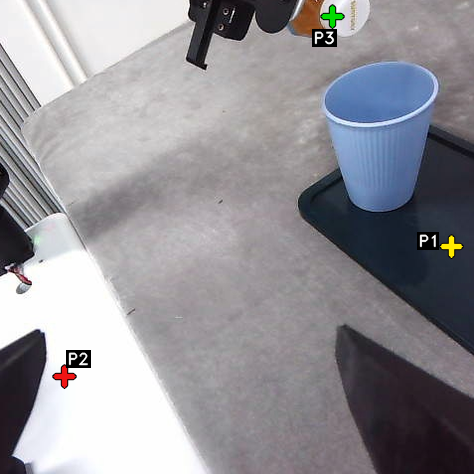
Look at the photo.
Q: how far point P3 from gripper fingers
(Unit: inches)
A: 13.2 in.
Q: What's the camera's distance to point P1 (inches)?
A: 14.3 in.
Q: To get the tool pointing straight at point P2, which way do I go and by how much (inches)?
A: Left 4.6 in, down 7.8 in.
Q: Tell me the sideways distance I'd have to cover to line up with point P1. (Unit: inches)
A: Right 8.2 in.
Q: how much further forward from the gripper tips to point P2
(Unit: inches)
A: 9.1 in.
